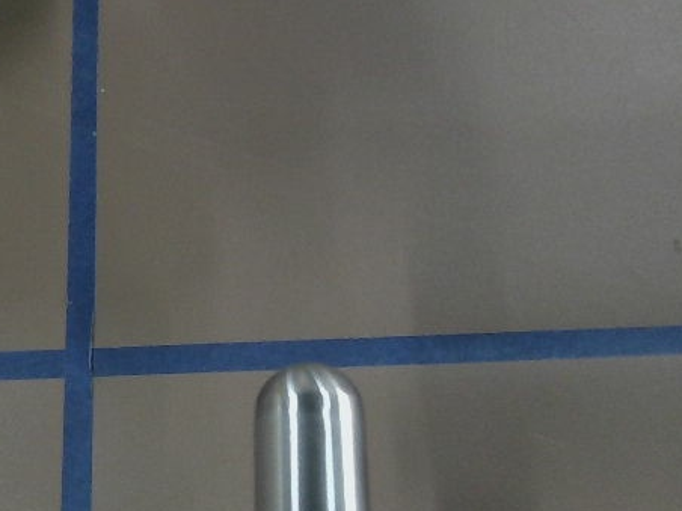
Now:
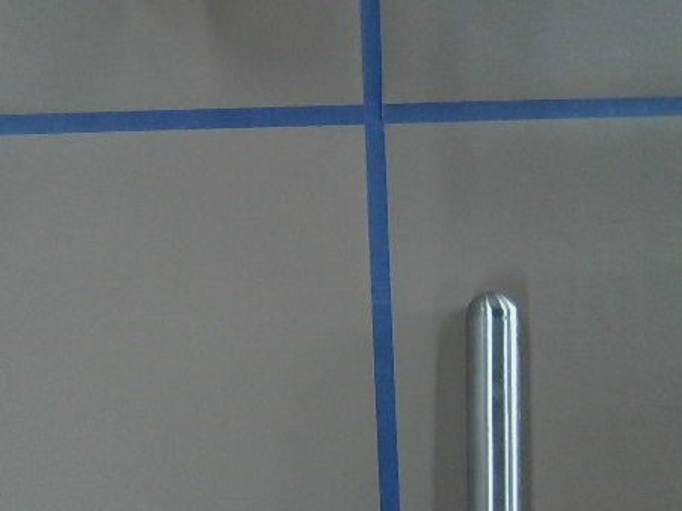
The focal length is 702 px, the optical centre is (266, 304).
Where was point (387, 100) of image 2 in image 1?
[98, 344]
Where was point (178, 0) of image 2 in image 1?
out of view
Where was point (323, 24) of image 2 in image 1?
[15, 239]
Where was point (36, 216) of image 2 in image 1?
out of view
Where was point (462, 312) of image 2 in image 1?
out of view
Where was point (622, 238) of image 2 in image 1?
out of view
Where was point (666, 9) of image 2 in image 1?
[509, 205]
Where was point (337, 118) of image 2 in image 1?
[24, 369]
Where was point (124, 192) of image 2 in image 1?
out of view
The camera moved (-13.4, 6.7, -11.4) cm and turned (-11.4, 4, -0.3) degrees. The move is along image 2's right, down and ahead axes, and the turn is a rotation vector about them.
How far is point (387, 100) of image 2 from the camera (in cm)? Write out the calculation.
Match in image 1: (98, 344)
Lens distortion: small
Without the rotation = (98, 344) rotated by (11.4, -4, 0.3) degrees = (43, 202)
Shift in x = 43 - 387 = -344 px
Pixels from centre = 43 - 266 = -223 px
Depth = (focal length * move right - pixels from centre * move ahead) / shift = (702 * (-13.4) - (-223) * (-11.4)) / (-344) = (-9406.8 - 2542.2) / (-344) = -11949 / (-344) = 34.7 cm
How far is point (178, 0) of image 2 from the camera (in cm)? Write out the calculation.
Match in image 1: out of view, so can't triangulate
Depth: about 34.5 cm
